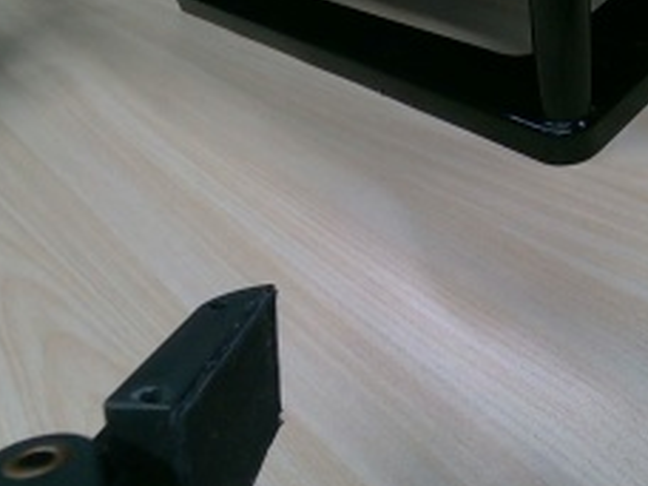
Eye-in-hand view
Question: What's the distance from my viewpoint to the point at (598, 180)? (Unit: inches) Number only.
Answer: 7.1

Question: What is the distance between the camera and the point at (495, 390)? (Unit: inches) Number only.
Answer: 5.8

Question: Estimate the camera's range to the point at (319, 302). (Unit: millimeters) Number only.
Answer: 186

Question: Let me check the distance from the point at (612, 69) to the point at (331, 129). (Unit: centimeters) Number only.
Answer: 10.4

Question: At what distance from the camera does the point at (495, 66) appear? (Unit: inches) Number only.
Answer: 8.5

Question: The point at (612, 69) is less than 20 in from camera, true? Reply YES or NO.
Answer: YES.

